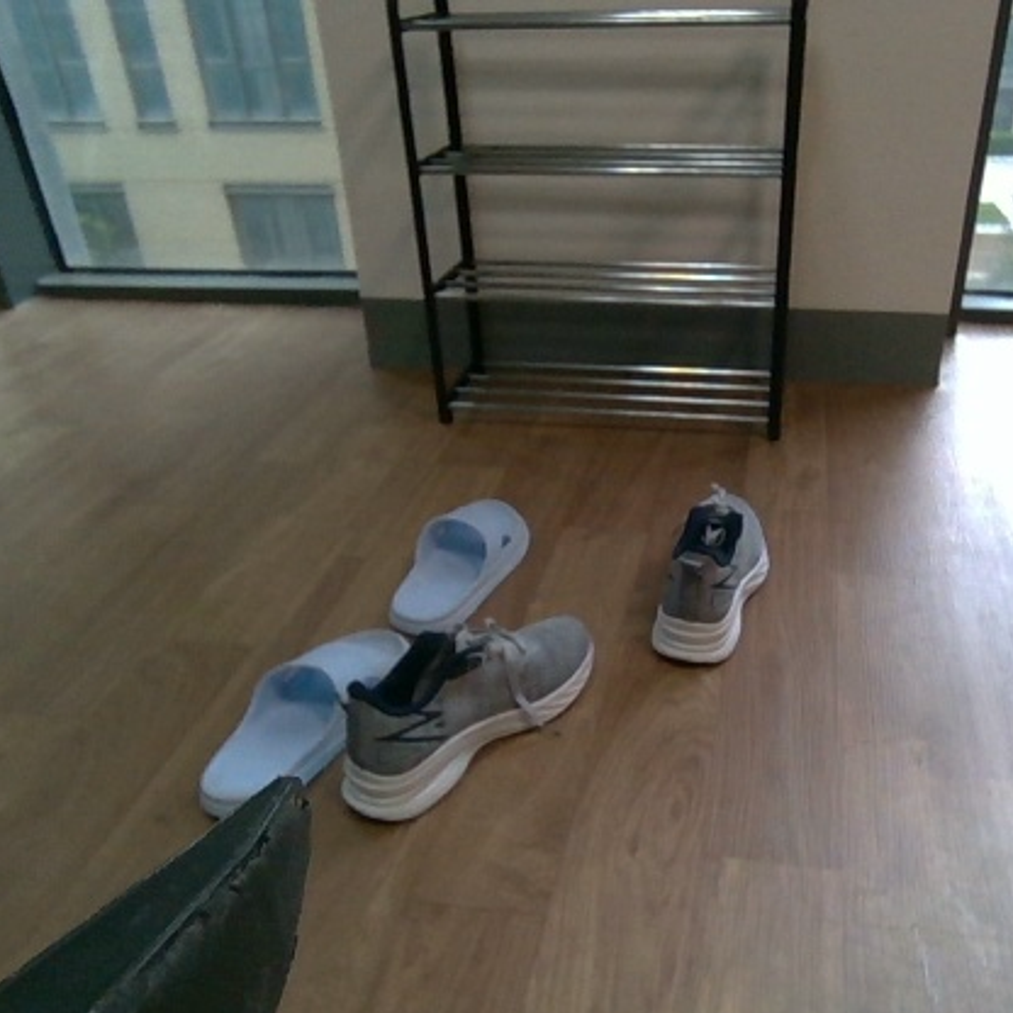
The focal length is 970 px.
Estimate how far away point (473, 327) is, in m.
1.63
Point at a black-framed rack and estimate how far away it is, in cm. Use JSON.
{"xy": [663, 388], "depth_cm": 161.3}
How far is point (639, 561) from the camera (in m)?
1.15
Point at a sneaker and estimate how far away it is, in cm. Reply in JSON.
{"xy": [468, 687], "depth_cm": 83.2}
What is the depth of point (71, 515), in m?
1.26
